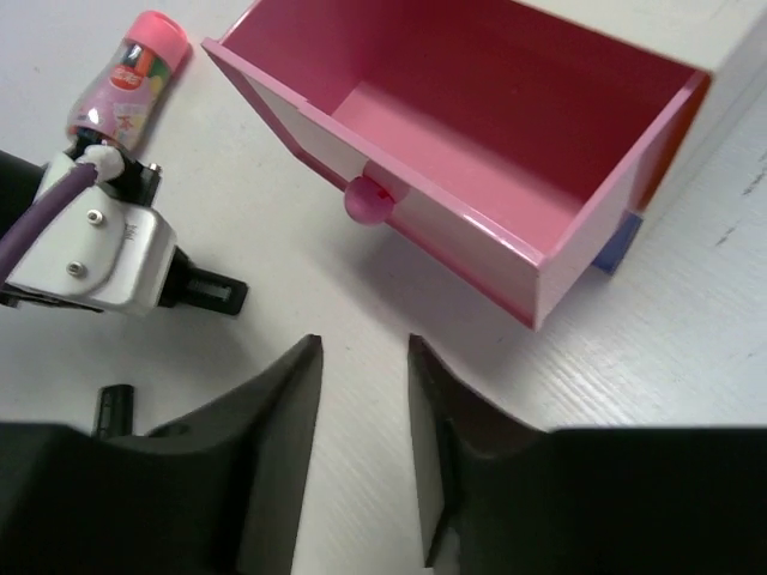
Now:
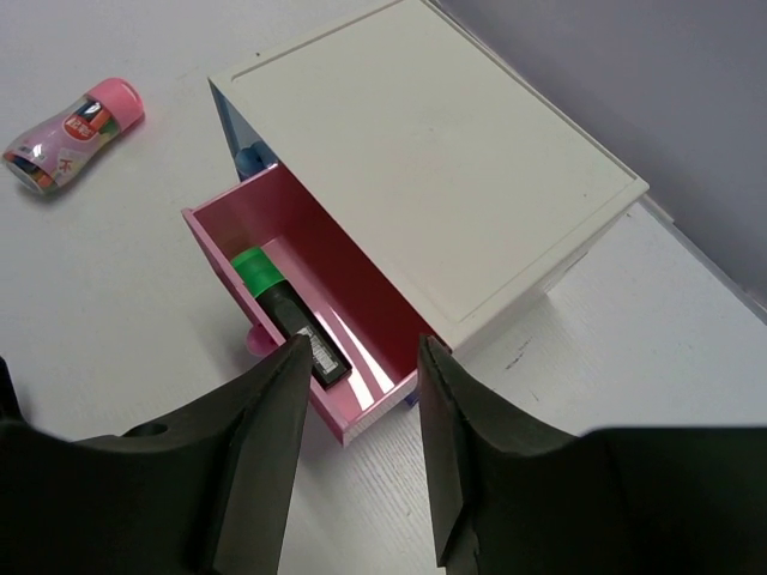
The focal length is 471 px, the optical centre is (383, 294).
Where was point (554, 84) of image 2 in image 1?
out of view
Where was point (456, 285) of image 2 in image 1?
out of view
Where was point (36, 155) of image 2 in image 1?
[94, 120]
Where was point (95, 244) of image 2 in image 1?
[178, 198]
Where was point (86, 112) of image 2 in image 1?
[129, 57]
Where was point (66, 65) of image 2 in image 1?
[110, 31]
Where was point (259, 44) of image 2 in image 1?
out of view
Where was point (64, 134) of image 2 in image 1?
[112, 89]
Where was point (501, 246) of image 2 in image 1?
out of view
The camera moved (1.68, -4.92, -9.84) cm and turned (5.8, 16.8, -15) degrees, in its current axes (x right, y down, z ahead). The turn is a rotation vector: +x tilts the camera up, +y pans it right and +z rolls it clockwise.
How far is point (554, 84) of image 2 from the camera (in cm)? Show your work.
Match in image 1: out of view, so can't triangulate
Depth by eye ~ 53.6 cm
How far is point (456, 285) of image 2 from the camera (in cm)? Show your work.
Match in image 1: out of view, so can't triangulate
Depth by eye ~ 24.8 cm
